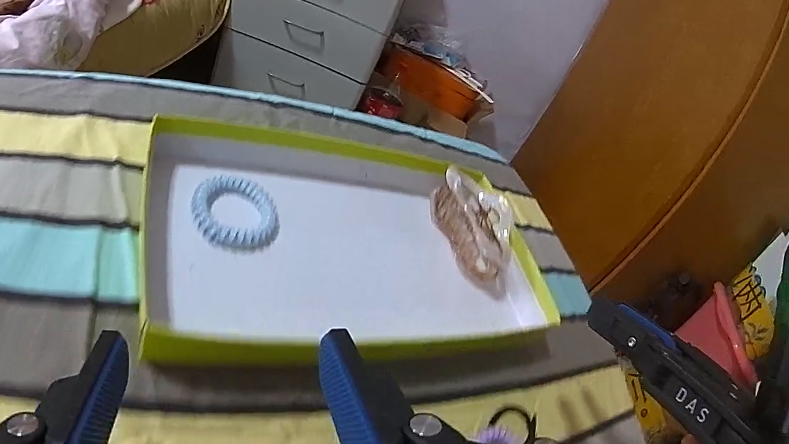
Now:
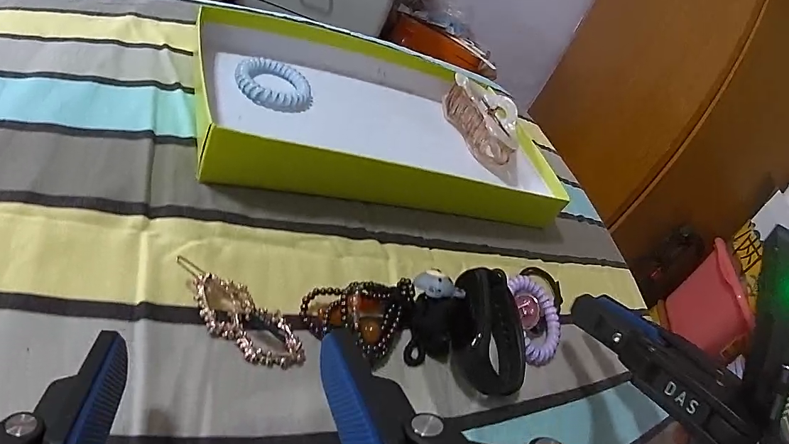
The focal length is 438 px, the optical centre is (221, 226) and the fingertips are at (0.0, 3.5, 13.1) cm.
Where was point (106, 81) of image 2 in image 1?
[49, 220]
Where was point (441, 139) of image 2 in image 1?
[424, 254]
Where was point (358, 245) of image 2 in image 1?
[310, 422]
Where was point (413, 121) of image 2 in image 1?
[395, 231]
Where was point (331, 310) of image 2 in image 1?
out of view
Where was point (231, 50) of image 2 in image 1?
[192, 161]
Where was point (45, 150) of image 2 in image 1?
out of view
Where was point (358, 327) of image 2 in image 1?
out of view
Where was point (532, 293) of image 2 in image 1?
[503, 442]
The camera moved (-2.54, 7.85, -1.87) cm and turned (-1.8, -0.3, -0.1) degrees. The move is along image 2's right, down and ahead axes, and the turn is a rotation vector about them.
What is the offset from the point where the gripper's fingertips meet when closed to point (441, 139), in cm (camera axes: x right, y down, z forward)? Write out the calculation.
Same point in image 1: (424, 254)
Lens distortion: too large to triangulate
Depth ≈ 30.6 cm
Right of the camera ≈ 17.1 cm
Down from the camera ≈ -6.8 cm
Offset = (right, down, depth) − fingertips = (17.1, -6.8, 30.6) − (0.0, 3.5, 13.1) = (17.1, -10.3, 17.5) cm
If I closed now, would that point be between the fingertips? no
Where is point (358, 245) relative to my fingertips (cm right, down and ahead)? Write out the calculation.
Same point in image 1: (310, 422)
Lens distortion: too large to triangulate
Depth ≈ 21.4 cm
Right of the camera ≈ 6.9 cm
Down from the camera ≈ 0.9 cm
Offset = (right, down, depth) − fingertips = (6.9, 0.9, 21.4) − (0.0, 3.5, 13.1) = (6.9, -2.6, 8.3) cm
If I closed now, would that point be between the fingertips? no
